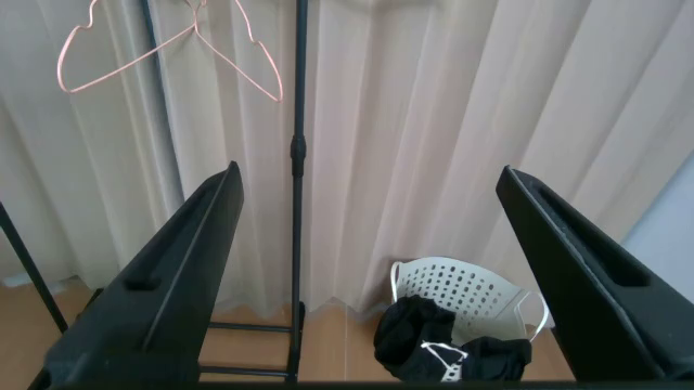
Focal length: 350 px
At what distance from the camera does the spot at (153, 182) appear?
(A) 72 cm
(B) 102 cm
B
which is nearer, the spot at (242, 373) or the spot at (155, 102)
(A) the spot at (155, 102)
(B) the spot at (242, 373)
A
how far the spot at (164, 203) from the spot at (41, 119)
(A) 80 cm
(B) 37 cm
B
What is the distance between the camera and the spot at (41, 119)?
(A) 56 cm
(B) 156 cm
(C) 93 cm
C
For this image, determine the depth of the spot at (164, 203).
(A) 22 cm
(B) 48 cm
(C) 105 cm
(D) 227 cm
C
Give the depth of the spot at (607, 95) relative to the camera.
(A) 24 cm
(B) 45 cm
(C) 85 cm
C
Tell me if the spot at (239, 287) is nearer to the camera than 200 cm.
(A) Yes
(B) No
A
